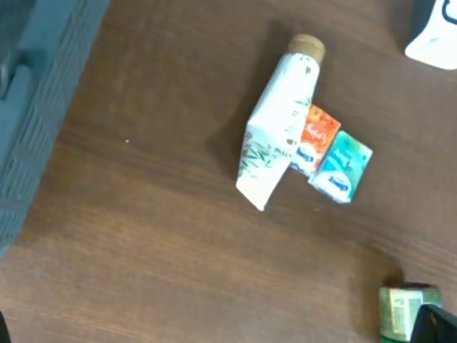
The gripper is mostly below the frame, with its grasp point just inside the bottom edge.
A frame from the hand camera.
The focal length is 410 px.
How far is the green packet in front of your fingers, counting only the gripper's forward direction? 377 mm
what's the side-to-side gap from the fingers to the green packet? right 151 mm
